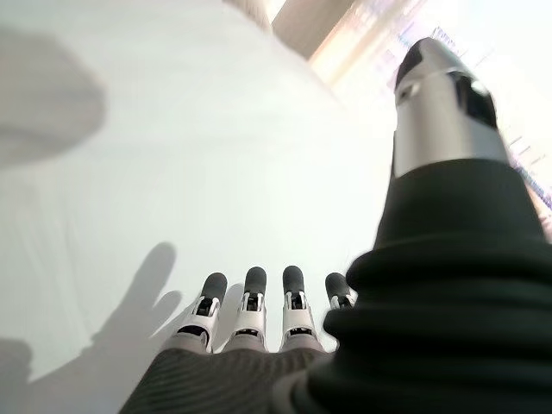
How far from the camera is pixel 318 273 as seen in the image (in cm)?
24.4

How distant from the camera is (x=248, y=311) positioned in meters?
0.11
